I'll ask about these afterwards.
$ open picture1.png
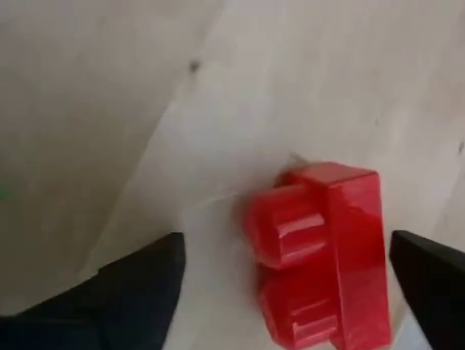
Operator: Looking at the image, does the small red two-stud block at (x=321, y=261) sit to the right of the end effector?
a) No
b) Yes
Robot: b
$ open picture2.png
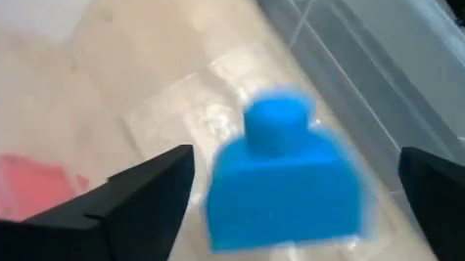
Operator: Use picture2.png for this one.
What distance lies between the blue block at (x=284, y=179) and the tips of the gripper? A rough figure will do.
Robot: 1cm
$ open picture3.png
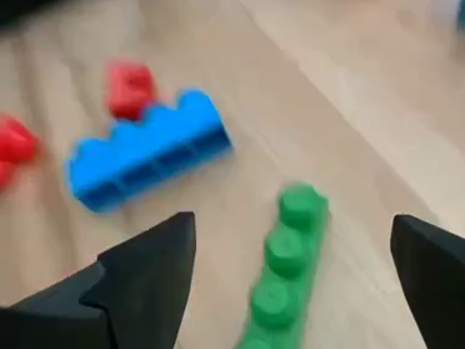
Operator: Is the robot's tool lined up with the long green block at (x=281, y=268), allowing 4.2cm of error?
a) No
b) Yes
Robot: a
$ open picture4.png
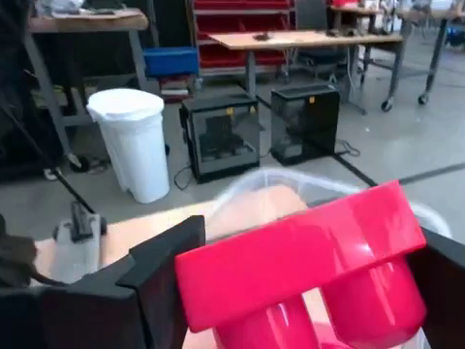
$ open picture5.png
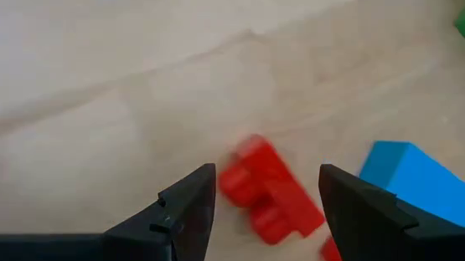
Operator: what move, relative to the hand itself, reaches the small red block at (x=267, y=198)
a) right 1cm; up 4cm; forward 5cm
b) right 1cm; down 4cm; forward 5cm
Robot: b
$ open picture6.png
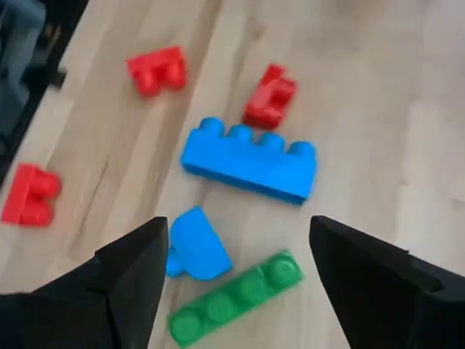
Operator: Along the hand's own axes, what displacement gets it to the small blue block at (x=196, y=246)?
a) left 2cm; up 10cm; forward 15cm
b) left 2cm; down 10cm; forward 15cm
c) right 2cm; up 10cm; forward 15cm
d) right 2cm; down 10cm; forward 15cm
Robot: b
